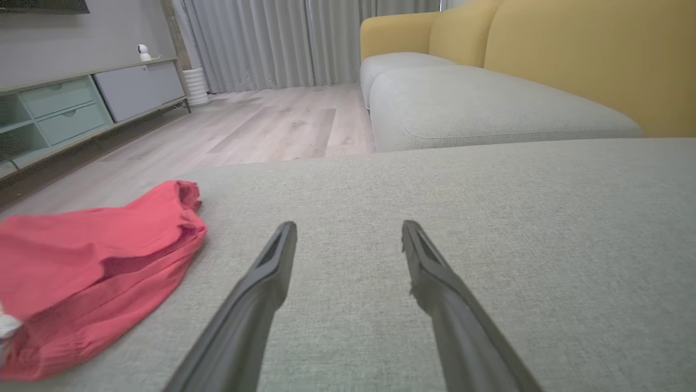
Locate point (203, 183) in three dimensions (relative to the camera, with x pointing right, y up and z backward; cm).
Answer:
(-20.2, 3.5, -36.8)

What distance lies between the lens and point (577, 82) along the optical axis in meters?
0.787

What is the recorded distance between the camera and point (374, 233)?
0.228 m

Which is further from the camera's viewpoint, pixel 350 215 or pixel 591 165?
pixel 591 165

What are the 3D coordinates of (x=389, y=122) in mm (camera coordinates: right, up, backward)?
(123, 256, -792)

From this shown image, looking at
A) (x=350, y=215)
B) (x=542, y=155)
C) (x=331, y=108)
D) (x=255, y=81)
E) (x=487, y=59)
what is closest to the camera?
(x=350, y=215)

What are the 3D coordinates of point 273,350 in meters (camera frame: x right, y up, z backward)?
(-0.044, -0.084, -0.156)

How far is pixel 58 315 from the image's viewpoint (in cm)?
15.8

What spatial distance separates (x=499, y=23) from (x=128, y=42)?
2818 mm

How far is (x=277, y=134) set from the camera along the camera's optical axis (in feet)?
5.798

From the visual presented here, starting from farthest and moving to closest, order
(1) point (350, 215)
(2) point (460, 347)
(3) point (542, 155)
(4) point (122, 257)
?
1. (3) point (542, 155)
2. (1) point (350, 215)
3. (4) point (122, 257)
4. (2) point (460, 347)

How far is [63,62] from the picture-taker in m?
1.662

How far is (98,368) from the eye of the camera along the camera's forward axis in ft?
0.510

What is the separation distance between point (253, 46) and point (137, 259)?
12.328 ft

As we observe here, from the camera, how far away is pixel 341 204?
0.271m

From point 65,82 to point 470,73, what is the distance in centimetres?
212.5

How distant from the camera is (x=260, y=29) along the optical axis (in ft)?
10.188

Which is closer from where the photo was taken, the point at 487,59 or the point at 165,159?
the point at 487,59

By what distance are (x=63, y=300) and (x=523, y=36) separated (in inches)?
58.13

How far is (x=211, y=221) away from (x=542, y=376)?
0.290 meters

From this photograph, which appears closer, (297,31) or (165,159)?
(165,159)

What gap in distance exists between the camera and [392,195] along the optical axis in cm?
27.8

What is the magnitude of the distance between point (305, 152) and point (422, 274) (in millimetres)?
1430
